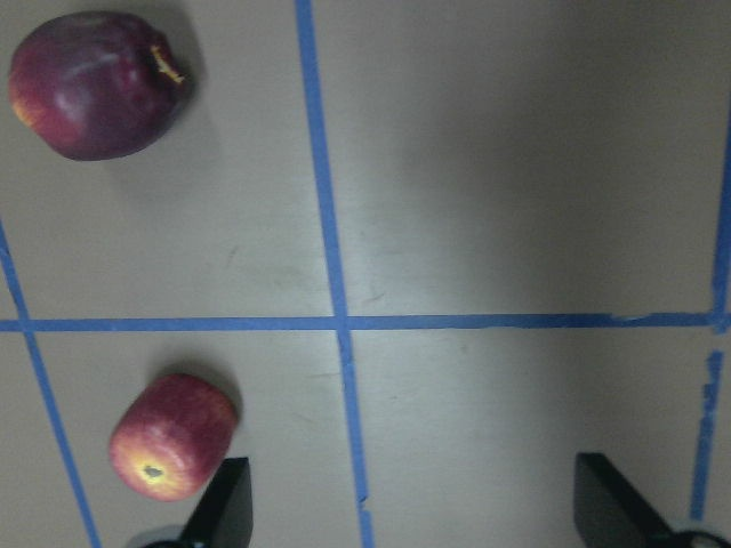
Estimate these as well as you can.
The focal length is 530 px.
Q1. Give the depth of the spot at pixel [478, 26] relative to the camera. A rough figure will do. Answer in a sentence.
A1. The spot at pixel [478, 26] appears at a camera distance of 29 centimetres.

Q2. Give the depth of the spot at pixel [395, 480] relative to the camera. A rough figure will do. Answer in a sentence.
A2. The spot at pixel [395, 480] appears at a camera distance of 40 centimetres.

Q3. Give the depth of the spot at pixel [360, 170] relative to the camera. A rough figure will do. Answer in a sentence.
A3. The spot at pixel [360, 170] appears at a camera distance of 33 centimetres.

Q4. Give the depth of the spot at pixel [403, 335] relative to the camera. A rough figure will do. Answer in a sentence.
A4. The spot at pixel [403, 335] appears at a camera distance of 36 centimetres.

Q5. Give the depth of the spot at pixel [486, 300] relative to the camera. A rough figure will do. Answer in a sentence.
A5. The spot at pixel [486, 300] appears at a camera distance of 34 centimetres.

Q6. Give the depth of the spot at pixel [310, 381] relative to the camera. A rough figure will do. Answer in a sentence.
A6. The spot at pixel [310, 381] appears at a camera distance of 38 centimetres.

